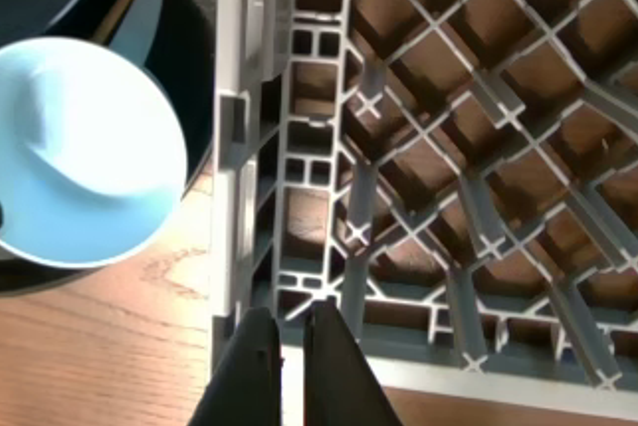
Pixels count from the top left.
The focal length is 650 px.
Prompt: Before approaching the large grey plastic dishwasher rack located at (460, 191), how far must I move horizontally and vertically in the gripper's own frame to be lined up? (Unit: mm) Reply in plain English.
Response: It's 80 mm right and 90 mm down.

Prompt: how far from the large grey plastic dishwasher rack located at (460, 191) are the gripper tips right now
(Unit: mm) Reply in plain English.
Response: That's about 235 mm.

